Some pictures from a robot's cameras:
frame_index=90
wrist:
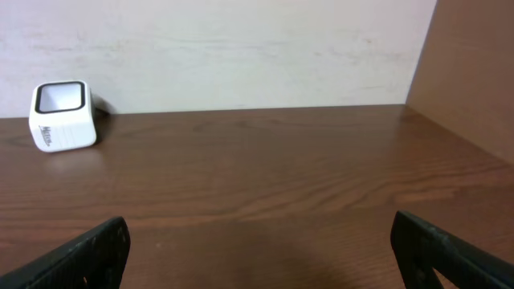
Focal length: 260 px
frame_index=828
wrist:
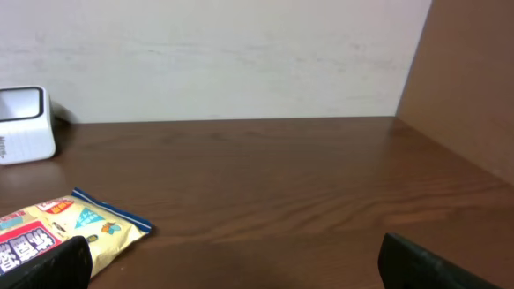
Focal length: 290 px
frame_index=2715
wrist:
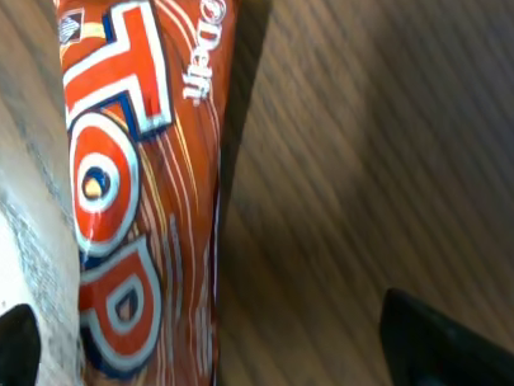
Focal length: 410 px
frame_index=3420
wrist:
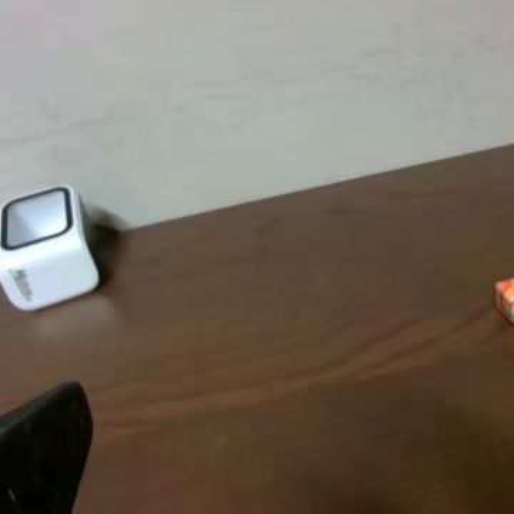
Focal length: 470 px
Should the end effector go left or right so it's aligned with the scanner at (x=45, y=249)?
left
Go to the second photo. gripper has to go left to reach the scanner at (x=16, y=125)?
Yes.
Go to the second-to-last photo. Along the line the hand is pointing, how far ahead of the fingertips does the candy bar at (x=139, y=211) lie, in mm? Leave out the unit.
14
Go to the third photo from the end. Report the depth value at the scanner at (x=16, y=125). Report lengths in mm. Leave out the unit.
406
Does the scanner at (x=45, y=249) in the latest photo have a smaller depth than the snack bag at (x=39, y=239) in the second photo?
No.
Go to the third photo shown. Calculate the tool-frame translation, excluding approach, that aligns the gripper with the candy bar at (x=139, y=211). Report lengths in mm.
left: 14, then up: 24
